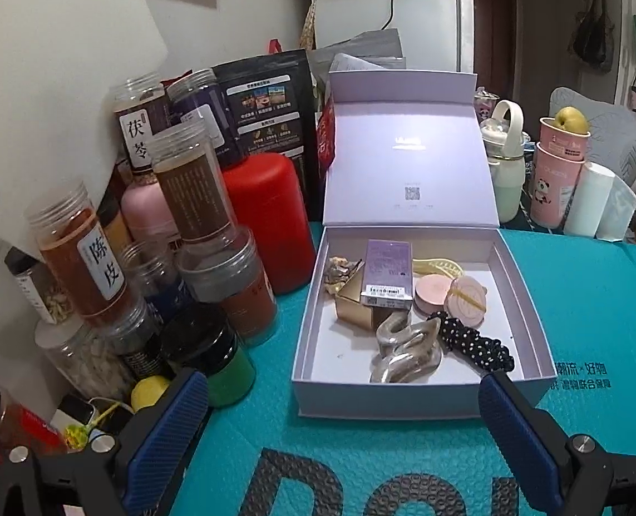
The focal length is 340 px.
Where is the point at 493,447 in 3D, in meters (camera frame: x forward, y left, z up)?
(0.229, -0.147, -0.160)

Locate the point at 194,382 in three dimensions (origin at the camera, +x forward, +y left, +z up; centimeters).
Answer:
(10.1, 4.1, -4.0)

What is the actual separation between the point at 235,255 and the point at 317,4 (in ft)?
3.164

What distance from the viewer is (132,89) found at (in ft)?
0.910

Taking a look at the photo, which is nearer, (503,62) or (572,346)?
(572,346)

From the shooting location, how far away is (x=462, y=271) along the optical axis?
37.2cm

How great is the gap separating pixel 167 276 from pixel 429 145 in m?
0.370

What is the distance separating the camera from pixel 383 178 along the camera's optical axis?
429 mm

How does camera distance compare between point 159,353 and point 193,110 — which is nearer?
point 159,353

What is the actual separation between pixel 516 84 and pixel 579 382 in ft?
12.248

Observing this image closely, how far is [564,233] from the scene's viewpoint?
0.467 meters

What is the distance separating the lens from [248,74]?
387 mm

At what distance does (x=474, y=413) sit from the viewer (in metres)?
0.252

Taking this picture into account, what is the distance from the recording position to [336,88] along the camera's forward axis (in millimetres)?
478

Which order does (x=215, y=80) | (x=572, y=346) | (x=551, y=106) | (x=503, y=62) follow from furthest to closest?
(x=503, y=62)
(x=551, y=106)
(x=215, y=80)
(x=572, y=346)

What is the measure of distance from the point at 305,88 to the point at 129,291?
1.092ft

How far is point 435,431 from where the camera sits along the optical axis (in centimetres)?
25.4
